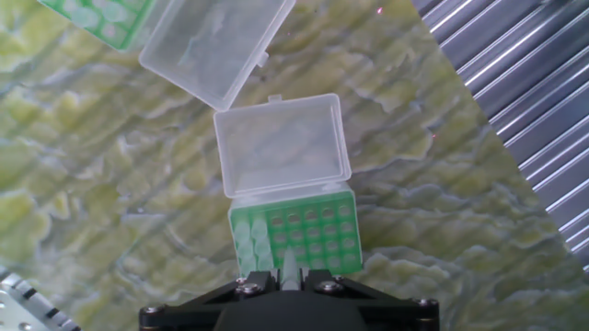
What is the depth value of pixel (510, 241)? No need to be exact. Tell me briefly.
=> Maybe 58 cm.
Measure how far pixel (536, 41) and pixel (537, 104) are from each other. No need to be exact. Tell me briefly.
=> Somewhere around 8 cm.
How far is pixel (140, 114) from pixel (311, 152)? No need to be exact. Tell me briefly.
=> Roughly 21 cm in a straight line.
